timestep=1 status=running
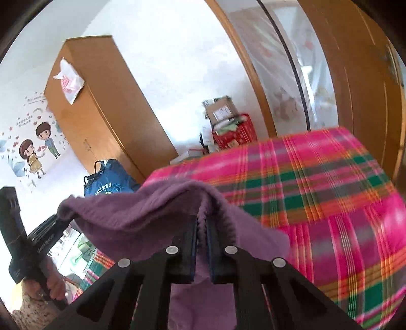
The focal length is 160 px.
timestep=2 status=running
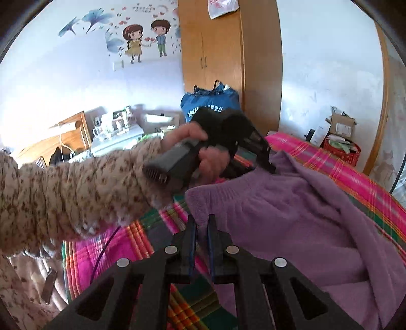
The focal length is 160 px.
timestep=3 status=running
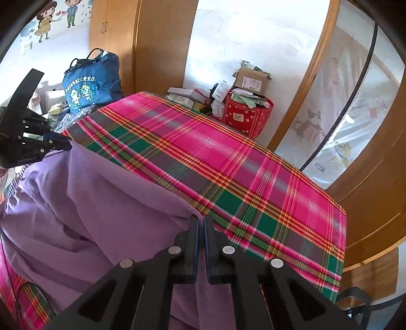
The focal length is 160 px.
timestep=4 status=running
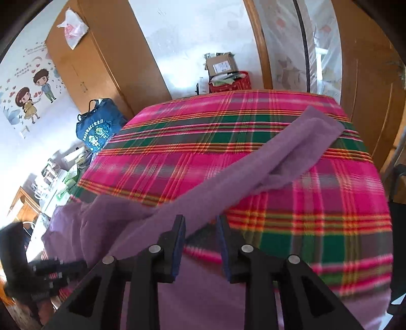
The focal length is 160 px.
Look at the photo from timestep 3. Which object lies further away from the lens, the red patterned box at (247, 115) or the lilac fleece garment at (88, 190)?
The red patterned box.
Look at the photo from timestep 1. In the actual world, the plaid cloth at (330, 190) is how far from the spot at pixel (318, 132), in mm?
Around 244mm.
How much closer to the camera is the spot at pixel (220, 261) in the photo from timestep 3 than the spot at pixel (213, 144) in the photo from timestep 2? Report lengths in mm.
123mm.
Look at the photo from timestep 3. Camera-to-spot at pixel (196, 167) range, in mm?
Around 290mm.
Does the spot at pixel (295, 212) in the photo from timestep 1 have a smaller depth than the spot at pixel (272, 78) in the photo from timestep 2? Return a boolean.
True
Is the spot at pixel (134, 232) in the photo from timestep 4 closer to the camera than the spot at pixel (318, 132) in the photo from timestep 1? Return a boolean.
True
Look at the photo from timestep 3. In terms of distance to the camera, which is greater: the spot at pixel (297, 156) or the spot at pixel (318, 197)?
The spot at pixel (297, 156).
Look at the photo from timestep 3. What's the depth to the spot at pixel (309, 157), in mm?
Around 1296mm.
